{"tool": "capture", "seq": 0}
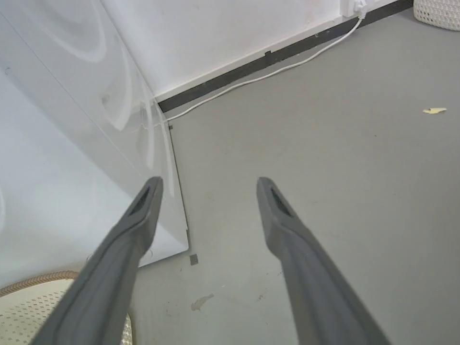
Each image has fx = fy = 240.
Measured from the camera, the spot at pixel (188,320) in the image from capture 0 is 16.2 inches away.
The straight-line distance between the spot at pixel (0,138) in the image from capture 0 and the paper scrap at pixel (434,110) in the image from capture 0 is 30.4 inches.
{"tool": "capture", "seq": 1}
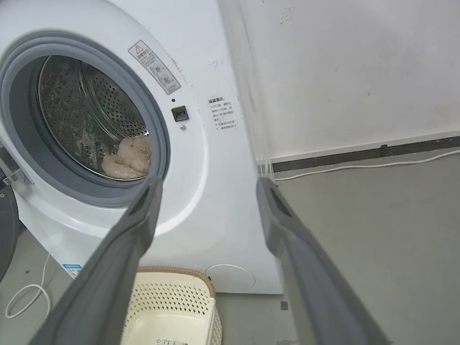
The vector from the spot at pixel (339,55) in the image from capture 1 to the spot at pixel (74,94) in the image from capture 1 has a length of 30.5 inches.
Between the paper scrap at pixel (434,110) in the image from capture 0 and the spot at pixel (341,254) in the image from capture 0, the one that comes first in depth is the spot at pixel (341,254) in the image from capture 0.
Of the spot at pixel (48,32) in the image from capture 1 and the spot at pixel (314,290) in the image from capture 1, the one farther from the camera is the spot at pixel (48,32) in the image from capture 1.
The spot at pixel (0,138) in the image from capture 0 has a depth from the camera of 7.3 inches.
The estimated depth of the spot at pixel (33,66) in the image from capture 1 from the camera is 14.9 inches.
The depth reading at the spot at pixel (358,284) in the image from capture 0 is 15.5 inches.
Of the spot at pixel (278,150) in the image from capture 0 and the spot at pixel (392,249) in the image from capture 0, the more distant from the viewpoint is the spot at pixel (278,150) in the image from capture 0.
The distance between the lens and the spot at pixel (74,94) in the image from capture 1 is 21.1 inches.
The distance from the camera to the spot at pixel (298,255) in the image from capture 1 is 3.0 inches.
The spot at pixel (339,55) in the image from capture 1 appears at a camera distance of 29.7 inches.
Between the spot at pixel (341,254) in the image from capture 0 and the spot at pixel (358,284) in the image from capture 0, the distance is 2.0 inches.
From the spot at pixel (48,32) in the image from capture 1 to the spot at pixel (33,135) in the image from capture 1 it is 9.9 inches.
